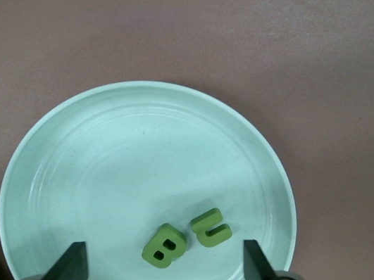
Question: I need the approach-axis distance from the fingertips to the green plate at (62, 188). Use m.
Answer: Looks like 0.039 m.

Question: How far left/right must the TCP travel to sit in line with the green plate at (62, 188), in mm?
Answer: I'd say 78 mm left.

